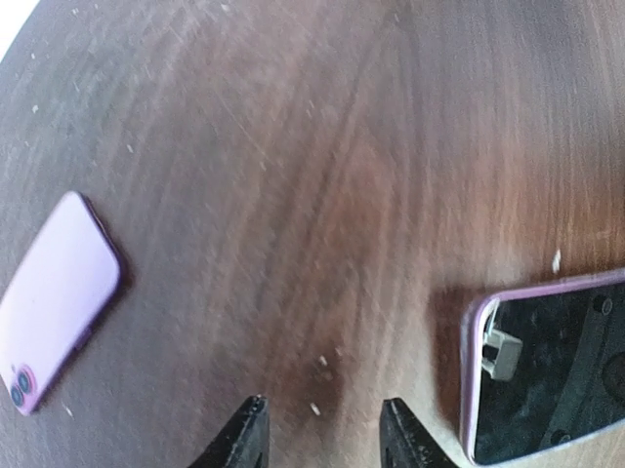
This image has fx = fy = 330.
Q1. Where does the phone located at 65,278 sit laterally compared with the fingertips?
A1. Left by 0.142 m.

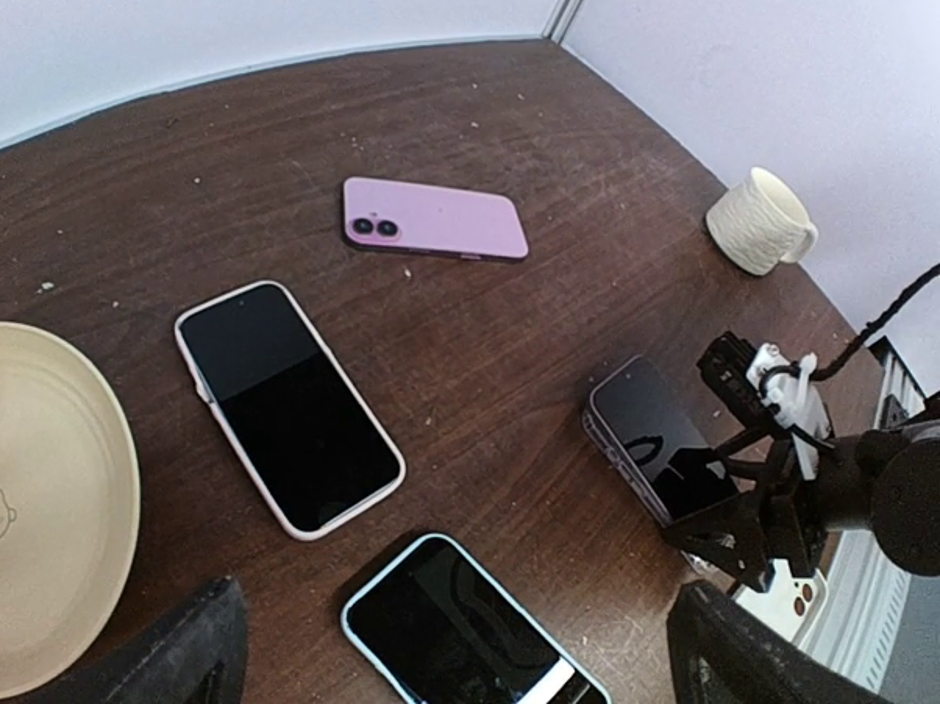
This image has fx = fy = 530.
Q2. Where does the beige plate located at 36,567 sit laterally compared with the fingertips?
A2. Left by 0.210 m.

